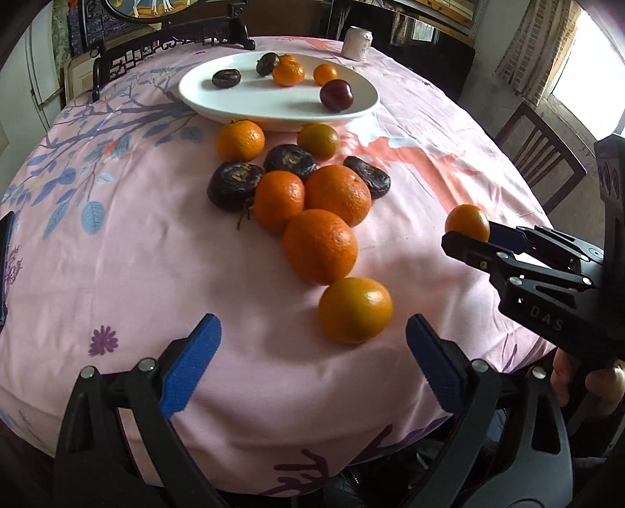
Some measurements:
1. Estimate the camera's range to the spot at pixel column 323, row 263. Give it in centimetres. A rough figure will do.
12
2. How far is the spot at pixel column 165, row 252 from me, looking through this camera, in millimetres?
141
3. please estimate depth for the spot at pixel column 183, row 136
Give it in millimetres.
204
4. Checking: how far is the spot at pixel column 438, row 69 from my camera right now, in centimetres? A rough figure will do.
102
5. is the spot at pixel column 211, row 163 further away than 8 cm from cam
Yes.
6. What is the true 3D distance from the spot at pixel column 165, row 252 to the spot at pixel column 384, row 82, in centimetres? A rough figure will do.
46
